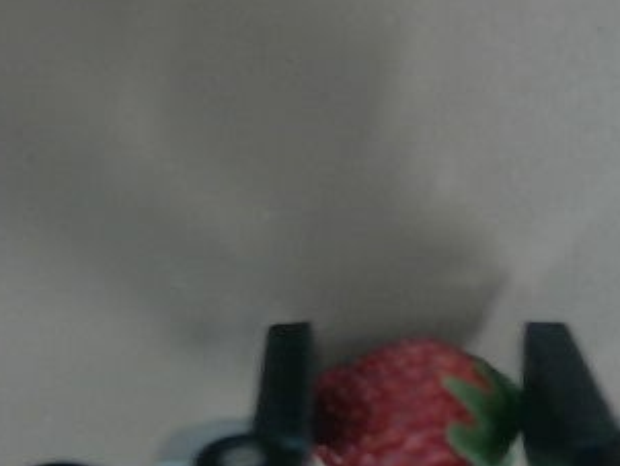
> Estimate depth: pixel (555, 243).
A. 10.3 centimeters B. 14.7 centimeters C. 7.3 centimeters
B. 14.7 centimeters
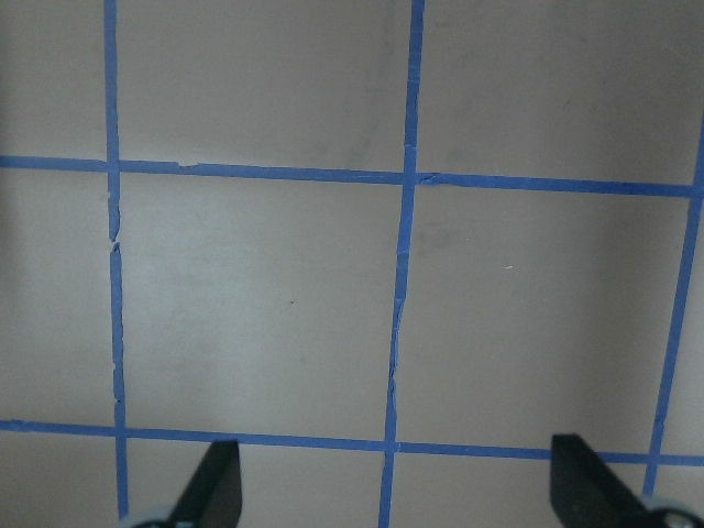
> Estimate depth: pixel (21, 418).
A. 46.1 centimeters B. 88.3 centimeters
A. 46.1 centimeters
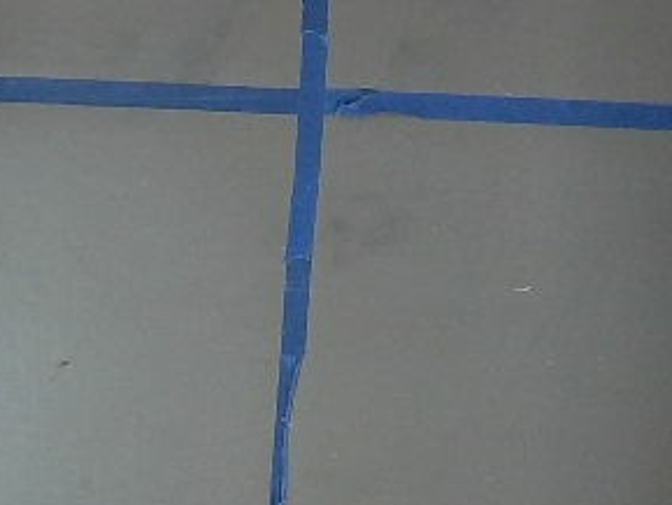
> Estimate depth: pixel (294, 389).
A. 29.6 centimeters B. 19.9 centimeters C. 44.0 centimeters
C. 44.0 centimeters
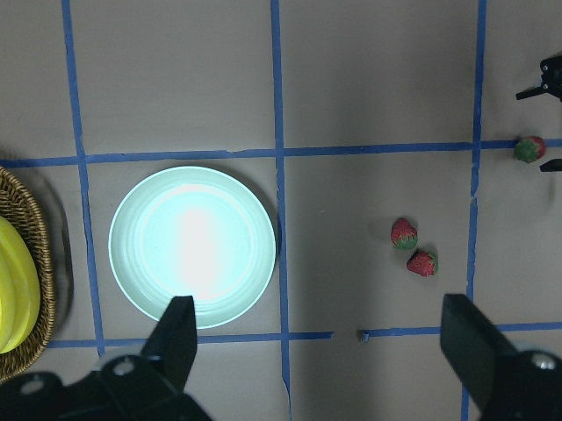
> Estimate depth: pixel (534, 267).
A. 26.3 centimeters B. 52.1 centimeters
B. 52.1 centimeters
